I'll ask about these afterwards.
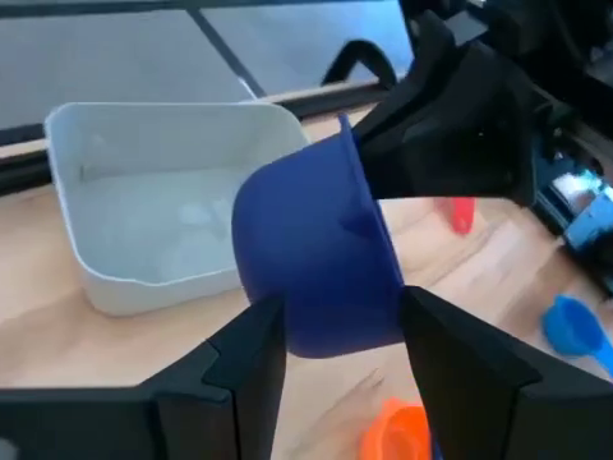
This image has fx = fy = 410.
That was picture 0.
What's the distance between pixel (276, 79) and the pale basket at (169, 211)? 153.0 centimeters
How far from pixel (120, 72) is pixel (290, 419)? 155.7 centimeters
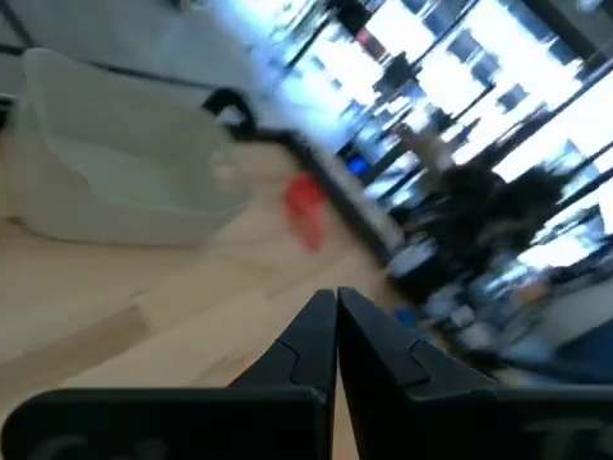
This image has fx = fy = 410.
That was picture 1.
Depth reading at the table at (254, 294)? 48.1 centimeters
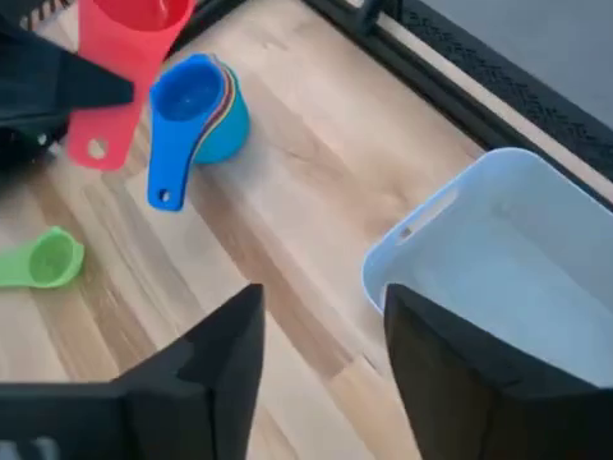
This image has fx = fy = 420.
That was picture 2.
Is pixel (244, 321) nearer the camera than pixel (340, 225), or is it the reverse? Pixel (244, 321)
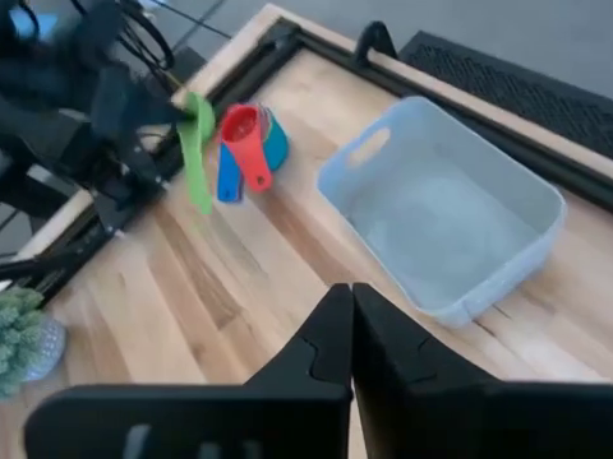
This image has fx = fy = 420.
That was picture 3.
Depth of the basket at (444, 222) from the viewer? 42.0 centimeters
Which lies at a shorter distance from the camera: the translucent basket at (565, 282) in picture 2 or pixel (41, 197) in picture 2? The translucent basket at (565, 282) in picture 2
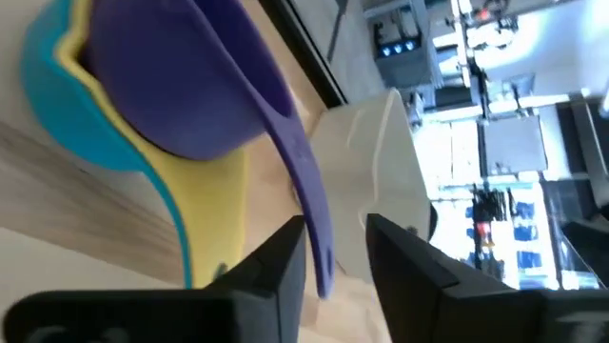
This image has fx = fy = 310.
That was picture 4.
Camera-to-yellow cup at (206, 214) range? 12.9 centimeters
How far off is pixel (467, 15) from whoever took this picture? 265.7 centimeters
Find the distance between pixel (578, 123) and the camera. 295.5 centimeters
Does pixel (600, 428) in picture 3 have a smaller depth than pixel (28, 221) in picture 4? Yes
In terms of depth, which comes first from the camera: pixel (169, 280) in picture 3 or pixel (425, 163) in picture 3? Pixel (425, 163) in picture 3
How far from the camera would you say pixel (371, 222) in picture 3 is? 45.9 centimeters
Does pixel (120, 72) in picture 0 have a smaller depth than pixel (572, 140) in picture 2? No
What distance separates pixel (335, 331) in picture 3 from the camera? 7.7 centimeters
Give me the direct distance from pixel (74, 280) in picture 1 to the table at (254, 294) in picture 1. 20.1 centimeters
